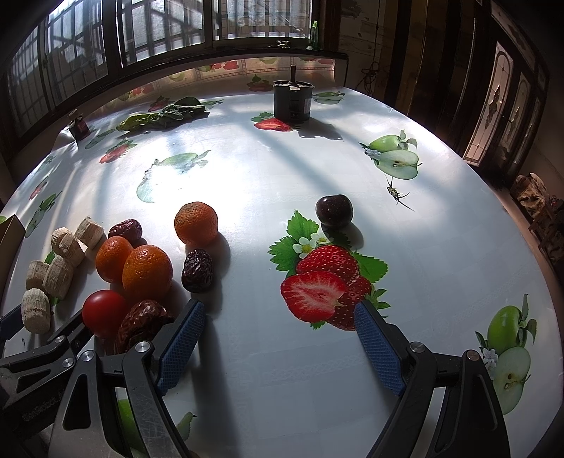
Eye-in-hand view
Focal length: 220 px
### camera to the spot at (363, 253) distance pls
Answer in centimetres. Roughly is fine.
14

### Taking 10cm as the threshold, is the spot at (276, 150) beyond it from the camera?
Yep

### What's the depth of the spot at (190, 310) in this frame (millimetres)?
99

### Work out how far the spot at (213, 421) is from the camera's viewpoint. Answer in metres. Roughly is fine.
0.08

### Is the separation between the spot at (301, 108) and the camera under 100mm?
Nope

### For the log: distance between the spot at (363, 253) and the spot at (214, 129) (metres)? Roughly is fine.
0.27

